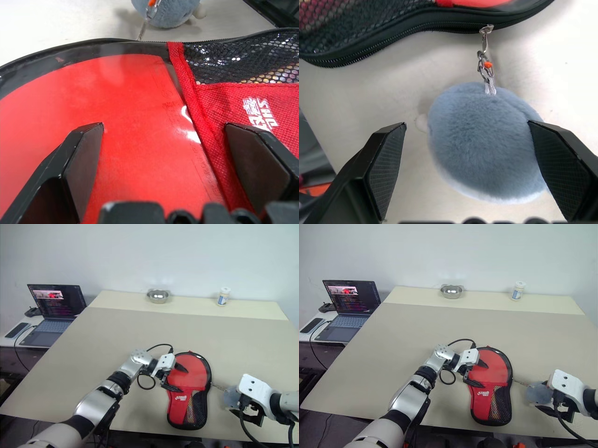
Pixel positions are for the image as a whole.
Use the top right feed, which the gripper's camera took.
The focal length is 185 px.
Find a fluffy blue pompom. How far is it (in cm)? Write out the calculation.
Position in the image: (485, 140)
Edge pixels: (482, 83), (489, 200)
Apparent span = √((489 − 482)² + (200 − 83)²) = 117 px
Real span ≈ 6.2 cm
Depth = focal length × real span / apparent span = 185 × 6.2 / 117 = 9.8 cm
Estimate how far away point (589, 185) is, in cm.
5.9
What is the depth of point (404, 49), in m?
0.15
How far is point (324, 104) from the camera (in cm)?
14.3
